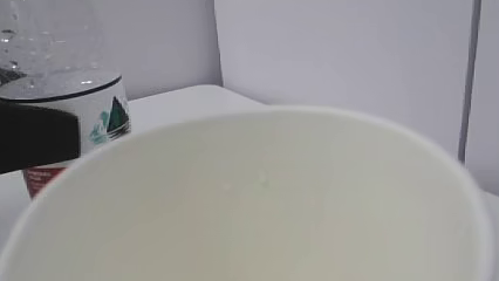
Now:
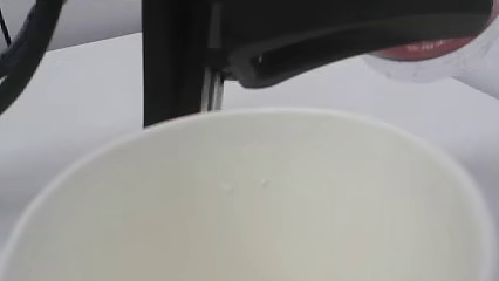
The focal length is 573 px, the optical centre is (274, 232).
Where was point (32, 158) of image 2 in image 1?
out of view
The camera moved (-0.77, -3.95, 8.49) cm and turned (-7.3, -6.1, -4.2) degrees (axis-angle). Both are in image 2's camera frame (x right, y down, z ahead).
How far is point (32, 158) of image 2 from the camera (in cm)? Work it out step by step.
In image 1: out of view, so can't triangulate
Depth by eye ~ 42.3 cm
